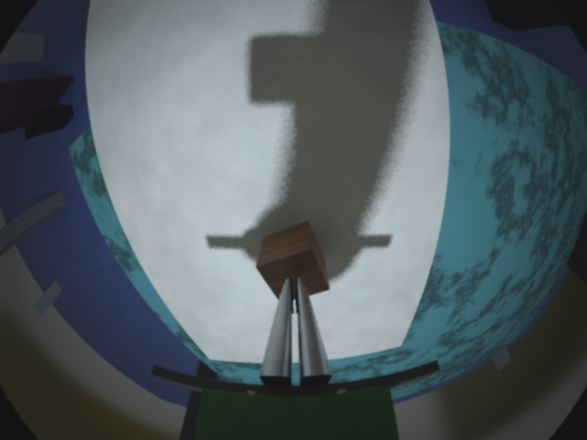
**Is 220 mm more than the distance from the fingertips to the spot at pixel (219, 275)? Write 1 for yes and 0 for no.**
1

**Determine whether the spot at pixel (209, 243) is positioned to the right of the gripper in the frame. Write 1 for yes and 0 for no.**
0

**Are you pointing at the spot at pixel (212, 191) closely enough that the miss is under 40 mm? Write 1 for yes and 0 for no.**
0

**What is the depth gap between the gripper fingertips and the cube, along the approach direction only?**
11 mm

